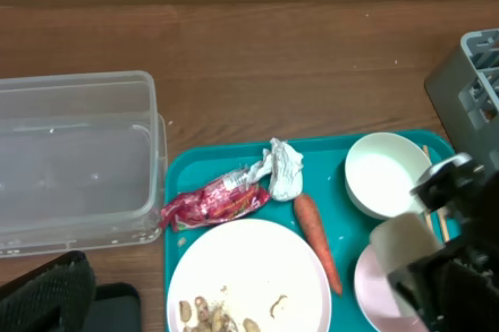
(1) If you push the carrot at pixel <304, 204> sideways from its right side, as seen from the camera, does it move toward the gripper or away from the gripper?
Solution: Toward the gripper
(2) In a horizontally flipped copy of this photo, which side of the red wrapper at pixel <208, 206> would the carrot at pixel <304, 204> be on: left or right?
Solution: Left
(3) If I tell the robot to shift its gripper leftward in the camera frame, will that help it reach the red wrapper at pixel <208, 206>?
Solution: Yes
